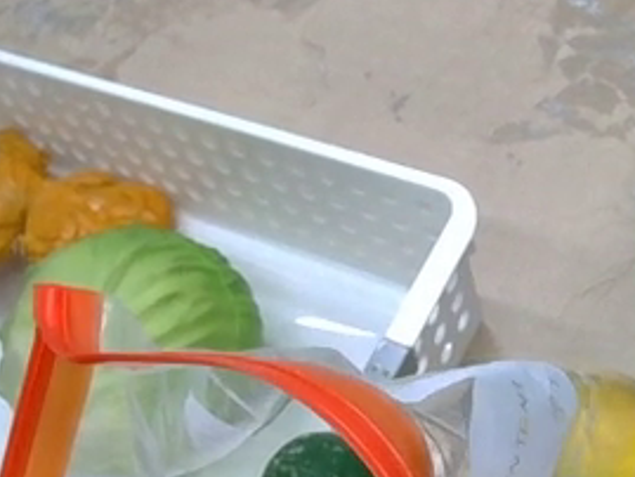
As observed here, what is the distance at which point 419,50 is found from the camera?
0.53 metres

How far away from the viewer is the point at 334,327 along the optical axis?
0.44m

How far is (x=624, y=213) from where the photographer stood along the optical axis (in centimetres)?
43.2

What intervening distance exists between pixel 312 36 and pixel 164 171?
4.99 inches

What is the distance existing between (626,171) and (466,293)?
0.12 meters

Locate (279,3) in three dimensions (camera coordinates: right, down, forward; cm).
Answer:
(-1.9, -13.1, 58.0)

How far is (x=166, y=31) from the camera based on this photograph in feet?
1.96

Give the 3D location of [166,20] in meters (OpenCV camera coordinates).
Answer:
(-0.085, -0.125, 0.603)

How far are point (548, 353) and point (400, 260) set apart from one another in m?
0.07

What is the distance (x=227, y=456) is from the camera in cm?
42.2

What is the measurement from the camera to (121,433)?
393 mm

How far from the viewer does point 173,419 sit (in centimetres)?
40.0

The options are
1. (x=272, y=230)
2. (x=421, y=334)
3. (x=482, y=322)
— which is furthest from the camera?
(x=272, y=230)

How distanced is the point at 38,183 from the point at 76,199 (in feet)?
0.09

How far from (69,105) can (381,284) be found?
6.48 inches

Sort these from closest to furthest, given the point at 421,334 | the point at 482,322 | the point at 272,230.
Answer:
1. the point at 421,334
2. the point at 482,322
3. the point at 272,230

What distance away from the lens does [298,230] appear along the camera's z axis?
45.7 cm

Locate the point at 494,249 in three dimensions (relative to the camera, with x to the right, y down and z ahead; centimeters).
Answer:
(7.8, 0.5, 44.4)

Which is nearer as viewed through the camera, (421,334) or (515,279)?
(421,334)

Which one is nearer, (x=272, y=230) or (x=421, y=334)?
(x=421, y=334)

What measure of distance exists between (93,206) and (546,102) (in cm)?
21.9

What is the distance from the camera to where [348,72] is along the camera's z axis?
0.53 meters
